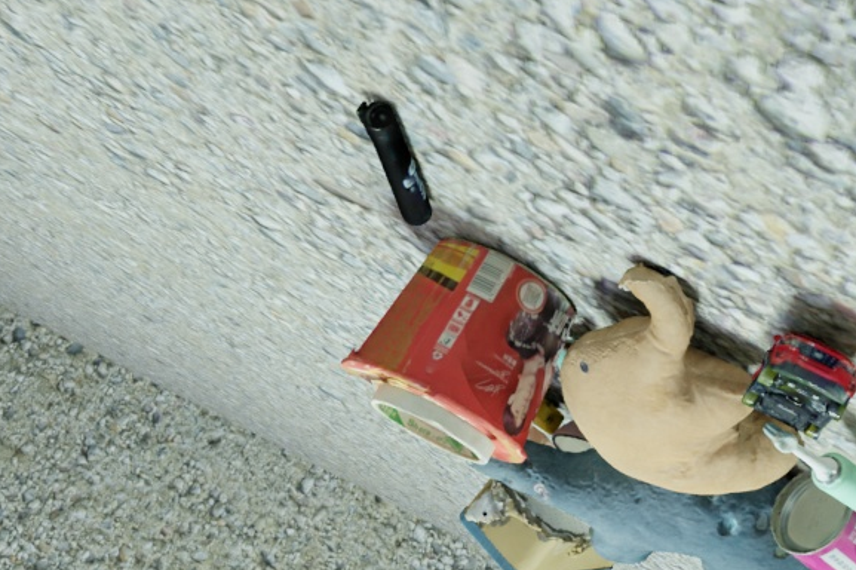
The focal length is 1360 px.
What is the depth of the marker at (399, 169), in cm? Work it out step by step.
Opposite edges: (371, 99), (425, 223)
True span parallel to the image plane: about 7.9 cm
Span in pixels = sqrt((425 - 371)^2 + (223 - 99)^2) = 135 px
Depth = focal length * true span / span in pixels = 1360 * 7.9 / 135 = 79.6 cm
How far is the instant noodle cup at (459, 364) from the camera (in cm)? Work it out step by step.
Opposite edges: (542, 277), (414, 434)
True span parallel to the image plane: about 13.7 cm
Span in pixels = sqrt((542 - 414)^2 + (434 - 277)^2) = 203 px
Depth = focal length * true span / span in pixels = 1360 * 13.7 / 203 = 91.8 cm
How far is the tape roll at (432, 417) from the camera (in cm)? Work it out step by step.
Opposite edges: (374, 391), (492, 456)
True span parallel to the image plane: about 8.8 cm
Span in pixels = sqrt((492 - 374)^2 + (456 - 391)^2) = 135 px
Depth = focal length * true span / span in pixels = 1360 * 8.8 / 135 = 88.7 cm
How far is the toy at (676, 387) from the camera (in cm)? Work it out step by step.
Opposite edges: (622, 273), (780, 479)
True span parallel to the image plane: about 16.3 cm
Span in pixels = sqrt((780 - 622)^2 + (479 - 273)^2) = 260 px
Depth = focal length * true span / span in pixels = 1360 * 16.3 / 260 = 85.3 cm
